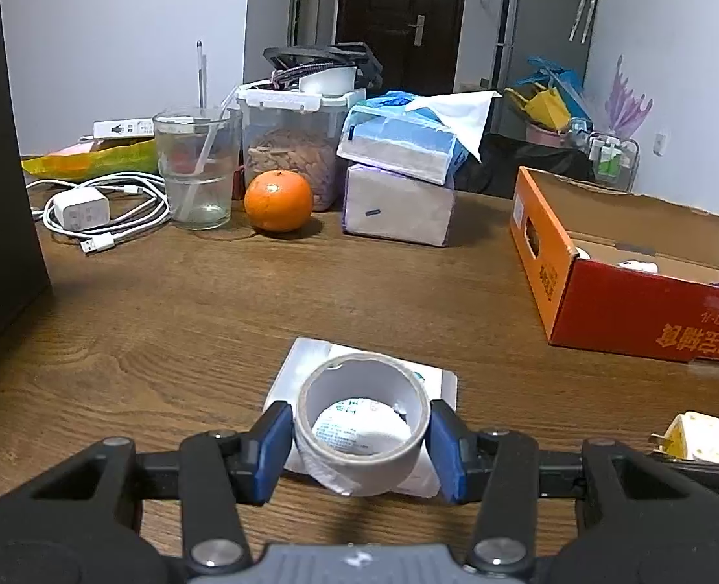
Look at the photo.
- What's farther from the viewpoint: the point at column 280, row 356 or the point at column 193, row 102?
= point at column 193, row 102
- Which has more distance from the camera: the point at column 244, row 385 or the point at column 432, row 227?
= point at column 432, row 227
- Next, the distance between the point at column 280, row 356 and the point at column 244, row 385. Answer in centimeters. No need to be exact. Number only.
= 3
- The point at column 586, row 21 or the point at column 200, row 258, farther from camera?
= point at column 586, row 21
